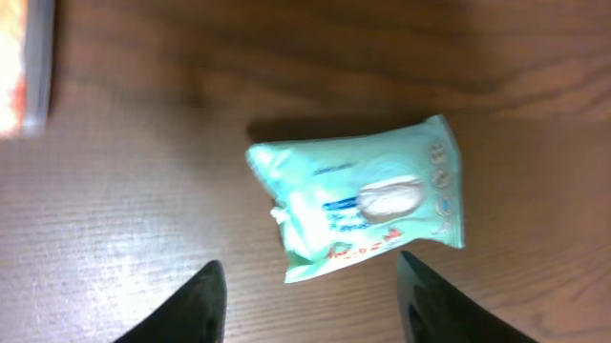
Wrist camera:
Is the mint packet on the gripper's right or left side? Tell me briefly. I'd say right.
Teleop check — nudging the hand 1 in forward, would it still be short of the orange pack? Yes
After going 1 in forward, am I still short of the mint packet? Yes
Work out how far left or right the orange pack is from the claw. Tell me briefly. 3.9 in to the left or so.
how far up or down should you move the gripper, in its own frame, to line up on the orange pack? Tell me briefly. Approximately 2.6 in up.
